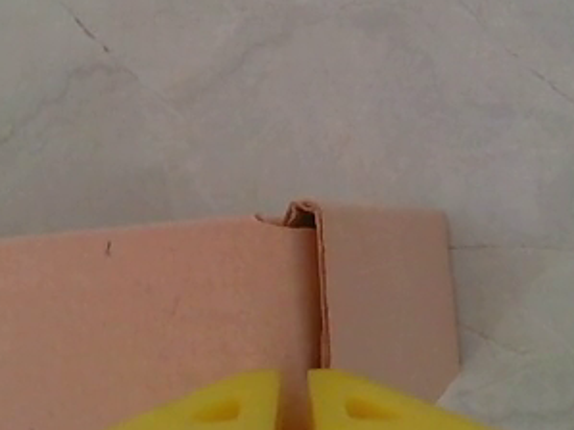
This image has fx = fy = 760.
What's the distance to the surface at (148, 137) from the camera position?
Roughly 22.4 cm from the viewpoint.
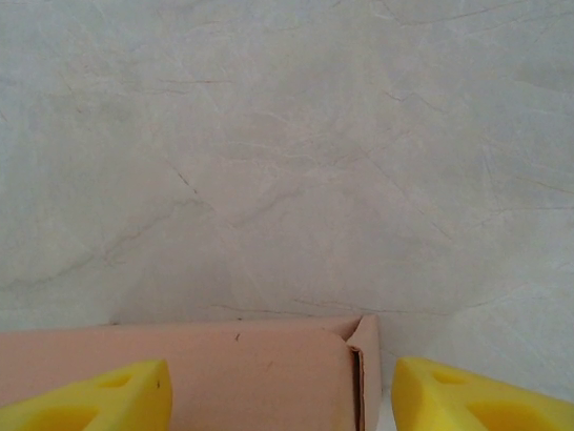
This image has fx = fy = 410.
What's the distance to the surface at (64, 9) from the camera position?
Roughly 27.6 cm from the viewpoint.
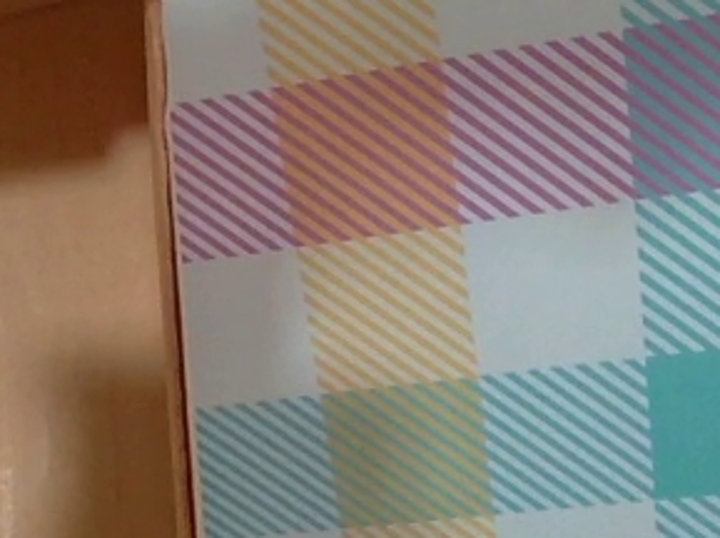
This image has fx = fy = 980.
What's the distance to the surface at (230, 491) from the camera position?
Roughly 57.9 cm from the viewpoint.
